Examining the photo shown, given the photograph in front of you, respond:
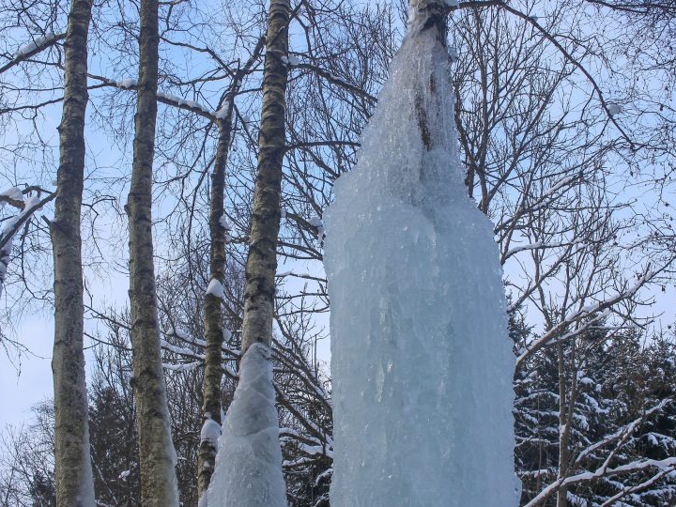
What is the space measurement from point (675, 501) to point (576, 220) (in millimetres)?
8363

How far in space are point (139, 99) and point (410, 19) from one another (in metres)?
3.10

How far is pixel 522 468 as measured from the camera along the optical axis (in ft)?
31.8

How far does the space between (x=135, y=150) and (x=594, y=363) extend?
10207mm

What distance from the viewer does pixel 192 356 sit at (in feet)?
19.2

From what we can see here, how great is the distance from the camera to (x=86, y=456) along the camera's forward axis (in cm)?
330

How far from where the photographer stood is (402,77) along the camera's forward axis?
5.34 feet

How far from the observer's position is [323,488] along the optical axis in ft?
26.1

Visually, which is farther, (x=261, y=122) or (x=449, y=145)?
(x=261, y=122)

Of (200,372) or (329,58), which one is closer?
(329,58)

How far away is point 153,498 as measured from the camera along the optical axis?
11.0 ft

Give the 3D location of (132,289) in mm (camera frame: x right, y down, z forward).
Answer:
(-1310, 230, 3905)

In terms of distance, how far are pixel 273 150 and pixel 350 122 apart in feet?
10.3

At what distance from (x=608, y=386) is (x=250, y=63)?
8989mm

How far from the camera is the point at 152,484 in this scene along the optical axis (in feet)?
11.1

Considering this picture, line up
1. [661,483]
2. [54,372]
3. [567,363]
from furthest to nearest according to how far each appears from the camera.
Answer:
[661,483] → [567,363] → [54,372]

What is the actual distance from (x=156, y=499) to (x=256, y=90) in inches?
131

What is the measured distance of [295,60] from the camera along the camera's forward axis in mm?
3978

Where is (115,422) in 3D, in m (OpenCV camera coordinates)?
(-4.35, 3.32, 11.99)

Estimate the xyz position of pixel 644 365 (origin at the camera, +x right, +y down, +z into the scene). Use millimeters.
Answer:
(5354, 1957, 10360)

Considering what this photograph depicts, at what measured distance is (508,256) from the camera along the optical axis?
18.8 ft

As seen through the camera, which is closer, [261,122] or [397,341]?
[397,341]

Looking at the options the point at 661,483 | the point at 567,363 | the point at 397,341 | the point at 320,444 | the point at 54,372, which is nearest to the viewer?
the point at 397,341
